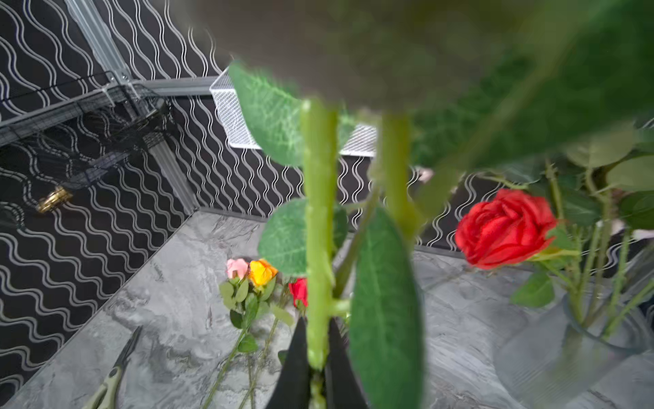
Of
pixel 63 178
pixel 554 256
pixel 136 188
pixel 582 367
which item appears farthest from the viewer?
pixel 136 188

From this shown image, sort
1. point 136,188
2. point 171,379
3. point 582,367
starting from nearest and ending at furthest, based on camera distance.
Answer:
1. point 582,367
2. point 171,379
3. point 136,188

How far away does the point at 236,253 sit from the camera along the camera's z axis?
65.6 cm

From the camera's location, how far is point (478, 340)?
43.1 centimetres

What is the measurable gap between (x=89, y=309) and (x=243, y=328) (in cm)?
46.9

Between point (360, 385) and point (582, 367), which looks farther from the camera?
point (582, 367)

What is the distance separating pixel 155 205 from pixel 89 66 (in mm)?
377

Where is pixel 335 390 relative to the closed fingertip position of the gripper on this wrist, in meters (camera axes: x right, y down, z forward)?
(0.006, -0.004, -0.035)

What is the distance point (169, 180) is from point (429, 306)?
2.774 ft

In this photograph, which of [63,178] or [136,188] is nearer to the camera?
[63,178]

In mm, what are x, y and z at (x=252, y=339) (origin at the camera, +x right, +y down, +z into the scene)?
(-120, 252, 438)

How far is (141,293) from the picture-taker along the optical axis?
1.942 ft

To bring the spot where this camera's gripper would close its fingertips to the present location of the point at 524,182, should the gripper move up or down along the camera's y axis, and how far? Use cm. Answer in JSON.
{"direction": "up", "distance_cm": 6.6}

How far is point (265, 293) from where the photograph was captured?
0.512 m

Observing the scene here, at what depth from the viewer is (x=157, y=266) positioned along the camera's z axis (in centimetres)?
65.2

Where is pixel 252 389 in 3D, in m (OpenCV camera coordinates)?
(-0.112, 0.325, 0.415)

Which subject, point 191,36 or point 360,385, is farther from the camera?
point 191,36

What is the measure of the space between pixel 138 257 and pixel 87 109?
40.7 centimetres

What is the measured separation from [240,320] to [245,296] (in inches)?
1.80

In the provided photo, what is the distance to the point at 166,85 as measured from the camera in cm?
56.0

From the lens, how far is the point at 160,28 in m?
0.518

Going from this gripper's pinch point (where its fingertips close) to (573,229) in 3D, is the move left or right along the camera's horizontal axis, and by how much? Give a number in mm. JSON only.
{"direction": "right", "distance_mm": 262}

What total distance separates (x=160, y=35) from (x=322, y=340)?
69.9 centimetres

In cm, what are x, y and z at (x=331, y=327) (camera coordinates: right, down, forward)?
(0.6, 4.4, 8.3)

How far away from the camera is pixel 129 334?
0.514 metres

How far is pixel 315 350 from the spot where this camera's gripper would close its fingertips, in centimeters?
2.3

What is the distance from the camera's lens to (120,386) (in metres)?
0.441
